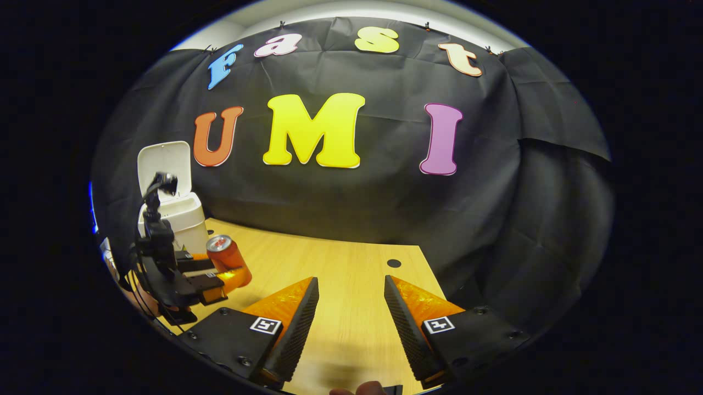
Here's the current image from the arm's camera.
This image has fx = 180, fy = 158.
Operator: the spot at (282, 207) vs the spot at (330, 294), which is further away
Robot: spot at (282, 207)
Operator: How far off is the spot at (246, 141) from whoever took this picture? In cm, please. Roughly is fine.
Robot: 57
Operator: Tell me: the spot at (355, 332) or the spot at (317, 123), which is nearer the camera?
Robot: spot at (355, 332)
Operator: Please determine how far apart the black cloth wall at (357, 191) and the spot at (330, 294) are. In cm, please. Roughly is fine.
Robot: 41
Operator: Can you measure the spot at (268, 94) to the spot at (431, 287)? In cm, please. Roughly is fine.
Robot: 102
